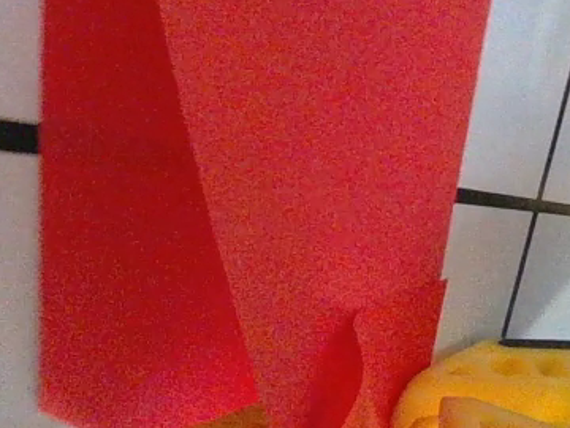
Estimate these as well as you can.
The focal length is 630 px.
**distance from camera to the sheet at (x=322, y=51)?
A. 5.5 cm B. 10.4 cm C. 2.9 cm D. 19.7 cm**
B

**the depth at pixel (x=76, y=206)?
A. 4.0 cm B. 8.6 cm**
B

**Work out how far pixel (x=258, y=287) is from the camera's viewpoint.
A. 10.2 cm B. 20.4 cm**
A

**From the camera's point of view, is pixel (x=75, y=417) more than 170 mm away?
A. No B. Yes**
A

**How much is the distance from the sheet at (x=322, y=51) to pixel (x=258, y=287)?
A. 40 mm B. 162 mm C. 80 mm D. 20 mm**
A

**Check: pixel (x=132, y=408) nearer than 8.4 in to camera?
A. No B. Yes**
B

